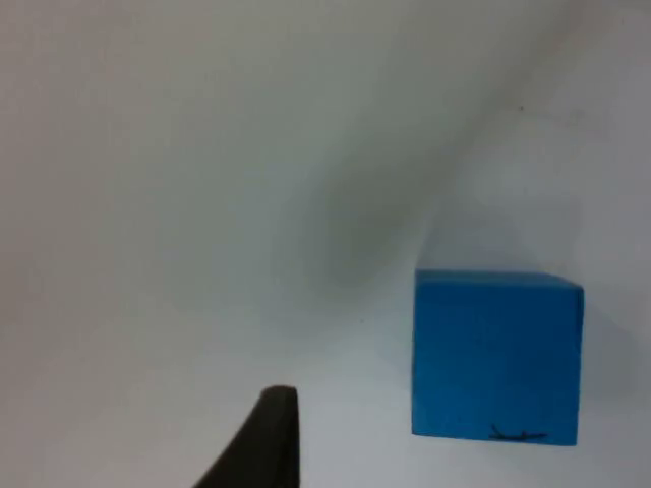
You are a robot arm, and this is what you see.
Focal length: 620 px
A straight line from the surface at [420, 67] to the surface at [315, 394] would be 5.2 in long.
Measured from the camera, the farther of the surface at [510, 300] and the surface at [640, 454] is the surface at [640, 454].
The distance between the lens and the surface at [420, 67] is 9.2 in.
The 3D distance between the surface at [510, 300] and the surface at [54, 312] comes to 7.1 in.
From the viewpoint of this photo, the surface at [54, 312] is 10.0 in away.
